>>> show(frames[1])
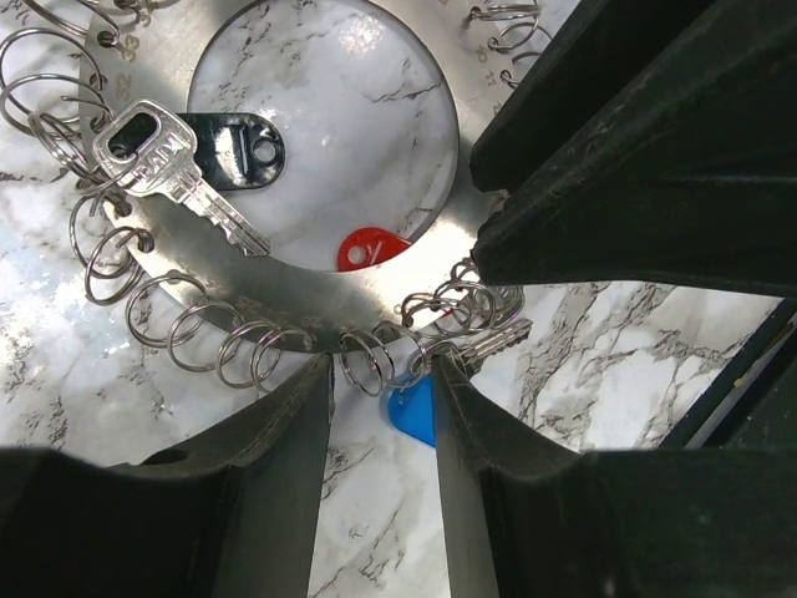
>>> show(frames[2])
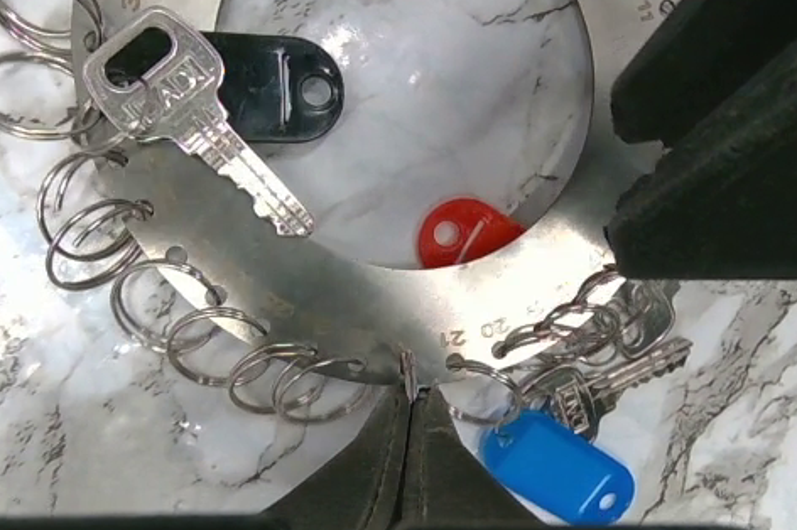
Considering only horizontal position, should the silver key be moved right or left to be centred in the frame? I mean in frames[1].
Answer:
right
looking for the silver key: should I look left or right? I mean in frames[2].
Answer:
left
